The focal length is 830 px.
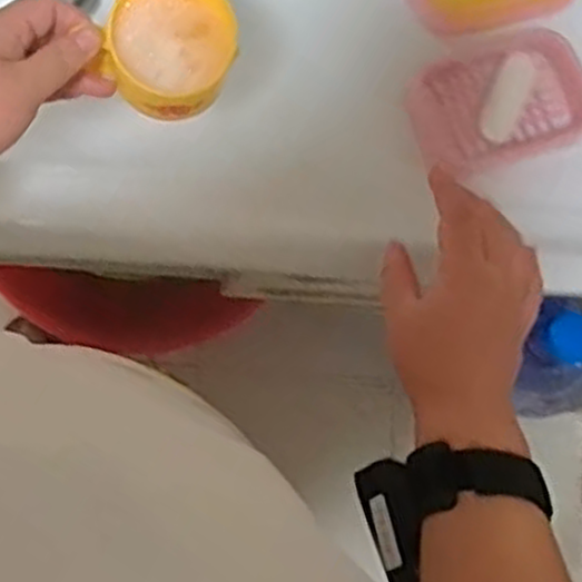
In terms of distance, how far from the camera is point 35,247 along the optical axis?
1.786 feet

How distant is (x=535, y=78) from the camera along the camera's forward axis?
631 mm

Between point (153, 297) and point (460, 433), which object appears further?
point (153, 297)

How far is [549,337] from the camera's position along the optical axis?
1058 mm

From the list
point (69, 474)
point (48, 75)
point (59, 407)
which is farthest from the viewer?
point (48, 75)

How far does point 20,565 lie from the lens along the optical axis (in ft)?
0.738

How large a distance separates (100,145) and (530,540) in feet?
1.241

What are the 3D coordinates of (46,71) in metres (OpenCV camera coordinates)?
(-0.127, -0.114, 0.408)

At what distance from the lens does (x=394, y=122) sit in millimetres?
613

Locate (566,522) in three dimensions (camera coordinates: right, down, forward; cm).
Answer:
(41.5, 34.7, 141.6)

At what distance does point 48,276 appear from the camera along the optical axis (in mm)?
1064

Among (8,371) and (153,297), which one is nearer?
(8,371)

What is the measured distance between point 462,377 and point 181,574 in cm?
24.3

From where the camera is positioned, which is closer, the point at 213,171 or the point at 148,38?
the point at 148,38

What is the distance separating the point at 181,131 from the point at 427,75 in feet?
0.618

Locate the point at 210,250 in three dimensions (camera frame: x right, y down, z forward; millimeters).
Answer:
(-57, -29, 583)

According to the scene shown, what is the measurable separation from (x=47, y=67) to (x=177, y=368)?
1051 mm

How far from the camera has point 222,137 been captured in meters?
0.618

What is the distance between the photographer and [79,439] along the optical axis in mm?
290

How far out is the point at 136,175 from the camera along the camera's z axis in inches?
22.92

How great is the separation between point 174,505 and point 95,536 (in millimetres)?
40

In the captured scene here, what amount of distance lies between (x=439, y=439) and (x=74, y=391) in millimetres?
213

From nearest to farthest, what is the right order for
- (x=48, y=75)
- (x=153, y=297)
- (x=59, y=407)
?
(x=59, y=407) < (x=48, y=75) < (x=153, y=297)
